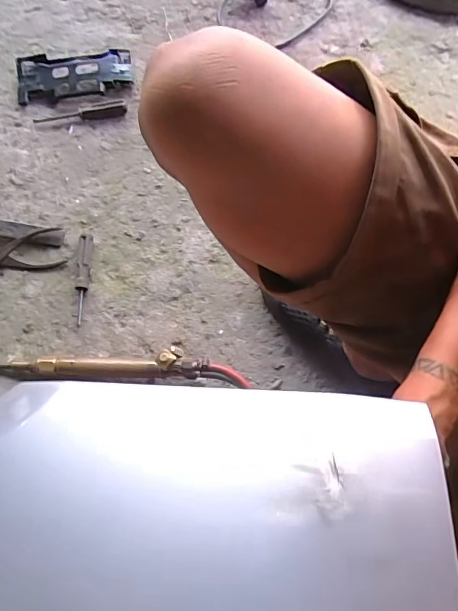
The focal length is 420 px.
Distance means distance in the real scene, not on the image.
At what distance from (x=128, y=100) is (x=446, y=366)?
2.364ft

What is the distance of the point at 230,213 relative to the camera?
0.293 metres

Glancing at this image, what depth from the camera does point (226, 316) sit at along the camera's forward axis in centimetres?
64.1

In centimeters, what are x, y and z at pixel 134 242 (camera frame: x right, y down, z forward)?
(-15.3, -10.2, 68.6)

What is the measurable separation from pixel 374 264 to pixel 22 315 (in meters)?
0.550

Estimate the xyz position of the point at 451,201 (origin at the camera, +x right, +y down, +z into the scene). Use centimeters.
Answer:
(15.5, -7.2, 29.4)

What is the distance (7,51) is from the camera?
80.5 cm

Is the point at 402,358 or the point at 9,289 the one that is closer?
the point at 402,358

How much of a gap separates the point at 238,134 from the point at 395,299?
0.552 ft

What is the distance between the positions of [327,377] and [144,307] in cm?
29.1

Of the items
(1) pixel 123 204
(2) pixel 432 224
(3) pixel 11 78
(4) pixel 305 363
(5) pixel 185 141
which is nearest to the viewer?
(5) pixel 185 141

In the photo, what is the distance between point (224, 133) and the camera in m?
0.255

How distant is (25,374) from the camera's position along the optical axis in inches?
23.91

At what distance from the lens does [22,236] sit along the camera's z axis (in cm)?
66.7

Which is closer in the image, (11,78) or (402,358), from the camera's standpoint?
(402,358)

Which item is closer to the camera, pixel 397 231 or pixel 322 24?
pixel 397 231

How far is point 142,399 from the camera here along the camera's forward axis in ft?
0.750

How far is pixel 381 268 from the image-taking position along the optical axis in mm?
300

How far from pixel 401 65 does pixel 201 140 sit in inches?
28.82

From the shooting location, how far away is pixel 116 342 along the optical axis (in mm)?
631

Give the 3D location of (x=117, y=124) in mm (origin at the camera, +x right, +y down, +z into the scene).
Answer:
(-198, -322, 751)

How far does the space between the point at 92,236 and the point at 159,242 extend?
0.355ft

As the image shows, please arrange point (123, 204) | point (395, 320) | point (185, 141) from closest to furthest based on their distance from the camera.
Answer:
point (185, 141)
point (395, 320)
point (123, 204)
